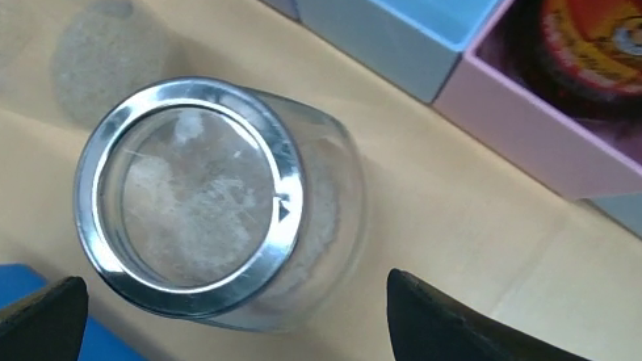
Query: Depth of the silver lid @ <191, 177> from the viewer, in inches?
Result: ~5.8 in.
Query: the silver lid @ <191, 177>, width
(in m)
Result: ~0.066 m.
